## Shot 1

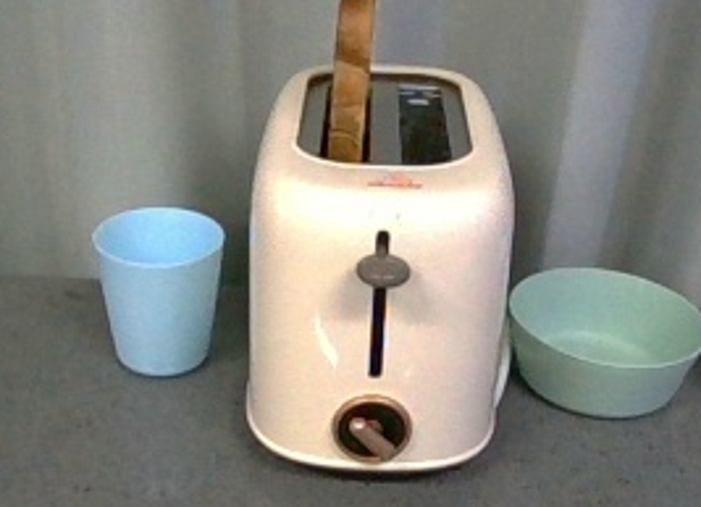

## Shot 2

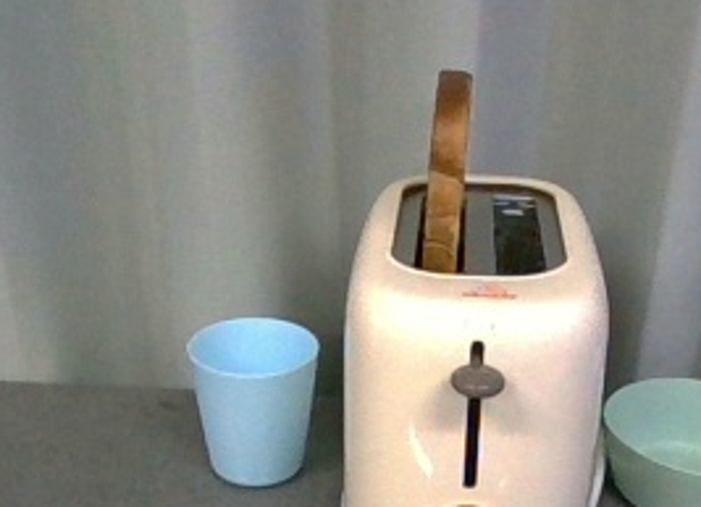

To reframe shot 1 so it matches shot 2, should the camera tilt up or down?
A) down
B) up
B)
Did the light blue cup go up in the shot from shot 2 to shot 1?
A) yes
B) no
A)
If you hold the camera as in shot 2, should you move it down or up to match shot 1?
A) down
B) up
A)
